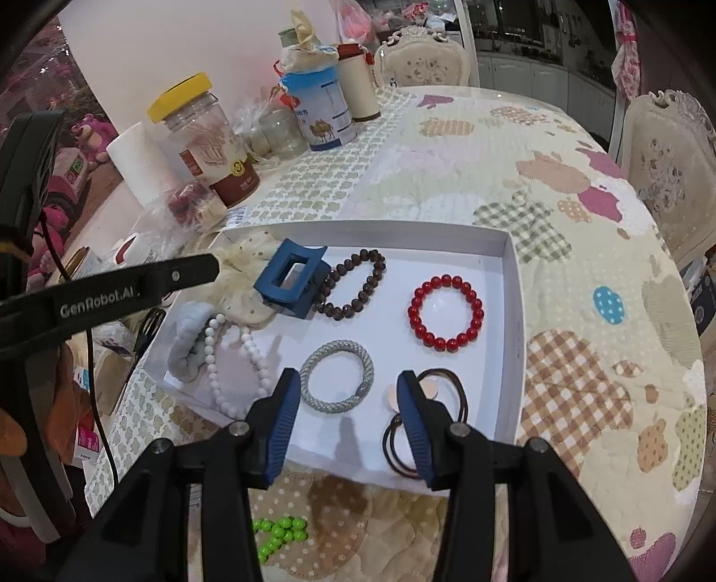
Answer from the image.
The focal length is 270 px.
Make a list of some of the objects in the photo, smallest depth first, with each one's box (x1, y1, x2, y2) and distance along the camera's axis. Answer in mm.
1. green bead bracelet: [252, 517, 308, 563]; 144 mm
2. black hair tie: [382, 368, 469, 480]; 163 mm
3. white shallow box: [145, 221, 525, 493]; 176 mm
4. red bead bracelet: [407, 274, 485, 352]; 191 mm
5. gray braided bracelet: [300, 340, 374, 414]; 218 mm
6. blue hair claw clip: [254, 239, 331, 319]; 224 mm
7. white bead bracelet: [205, 313, 273, 420]; 227 mm
8. brown bead bracelet: [314, 249, 386, 321]; 231 mm
9. beige fabric scrunchie: [198, 230, 281, 326]; 272 mm
10. plastic jar with yellow lid: [147, 73, 260, 207]; 344 mm
11. blue and white can: [281, 67, 356, 151]; 397 mm

